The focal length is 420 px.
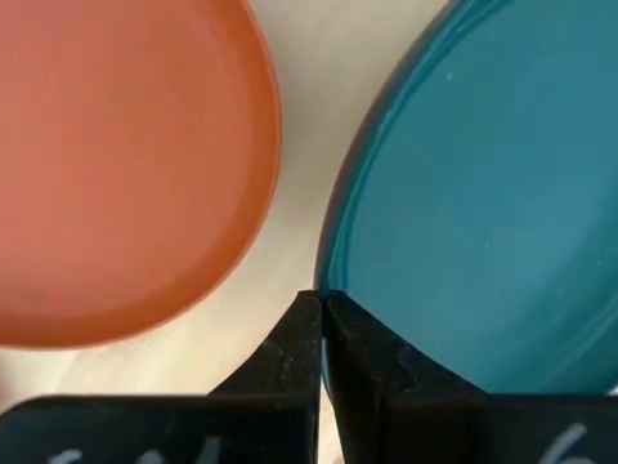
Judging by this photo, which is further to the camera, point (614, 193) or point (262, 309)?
point (262, 309)

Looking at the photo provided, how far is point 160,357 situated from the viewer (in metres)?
0.247

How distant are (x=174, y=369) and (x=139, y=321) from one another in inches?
2.62

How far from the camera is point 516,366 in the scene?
0.624ft

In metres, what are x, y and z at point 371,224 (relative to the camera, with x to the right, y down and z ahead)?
(0.018, -0.002, 0.120)

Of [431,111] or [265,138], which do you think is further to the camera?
[265,138]

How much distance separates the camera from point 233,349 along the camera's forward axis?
10.29 inches

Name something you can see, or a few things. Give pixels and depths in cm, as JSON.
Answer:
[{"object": "orange plate", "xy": [70, 154], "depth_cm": 18.5}]

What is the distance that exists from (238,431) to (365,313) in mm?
60

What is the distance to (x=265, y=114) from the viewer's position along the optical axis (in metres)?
0.184

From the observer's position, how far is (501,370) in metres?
0.186

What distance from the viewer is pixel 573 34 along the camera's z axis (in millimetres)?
125

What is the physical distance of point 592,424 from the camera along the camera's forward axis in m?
0.035

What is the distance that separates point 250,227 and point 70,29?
11.2 cm

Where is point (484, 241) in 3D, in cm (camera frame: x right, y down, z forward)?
(6.3, 0.3, 15.3)

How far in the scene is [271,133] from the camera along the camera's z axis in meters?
0.187

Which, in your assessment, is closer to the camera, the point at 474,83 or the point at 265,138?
the point at 474,83

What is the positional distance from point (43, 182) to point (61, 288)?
0.172ft
